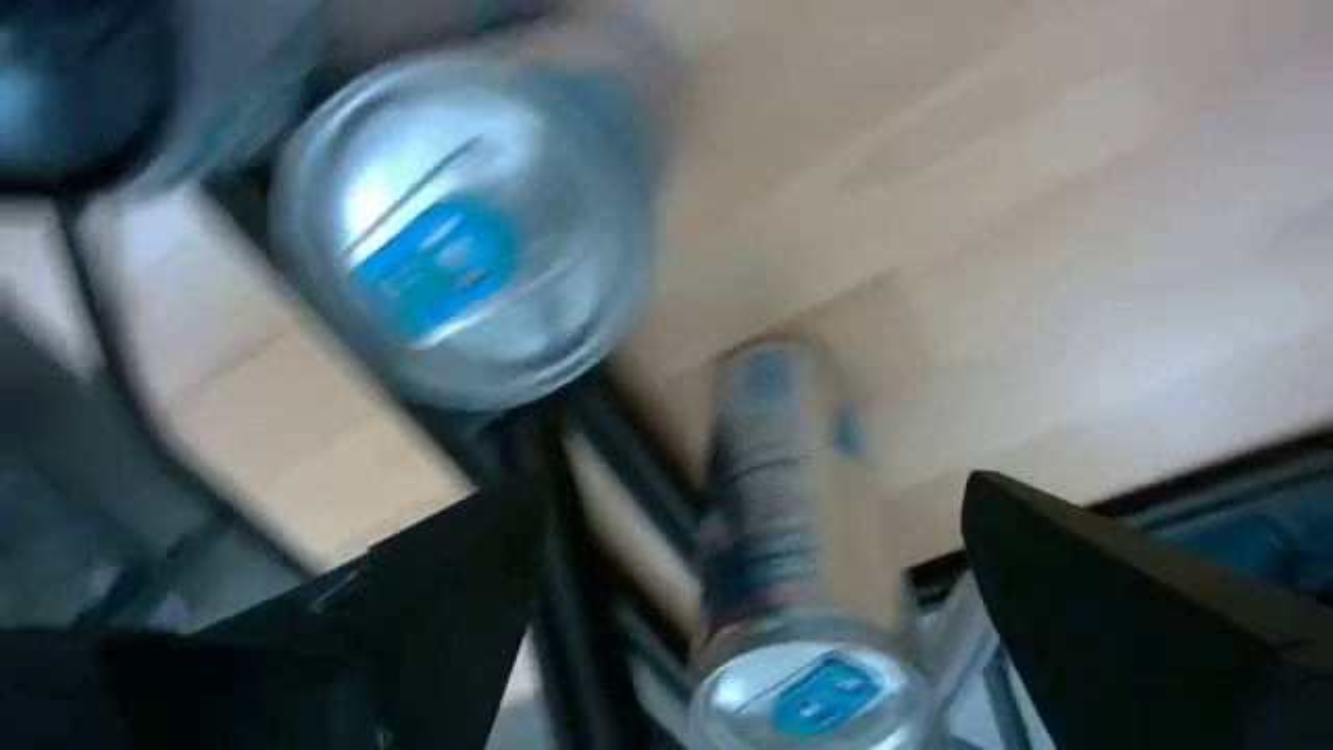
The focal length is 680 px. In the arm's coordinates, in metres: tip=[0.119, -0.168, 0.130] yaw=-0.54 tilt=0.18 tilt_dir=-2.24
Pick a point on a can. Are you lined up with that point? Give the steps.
Can: pixel (465, 205)
Spot straight below the gripper: (713, 242)
Offset right in the image ≈ -0.039 m
Offset up in the image ≈ 0.045 m
Image right, in the arm's axes = (cos(yaw), sin(yaw)) = (cos(-0.54), sin(-0.54)) = (0.858, -0.514)
Image up, in the arm's axes = (-sin(yaw), cos(yaw)) = (0.514, 0.858)
Move = offset right × image right + offset up × image up = -0.039 × (0.858, -0.514) + 0.045 × (0.514, 0.858) = (-0.010, 0.059) m
New position = tip + move = (0.119, -0.168) + (-0.010, 0.059) = (0.109, -0.109) m
Distance to move = √((-0.010)² + 0.059²) = 0.060 m
Lined up (within 0.02 m)? 0.060 ≥ 0.02, so no
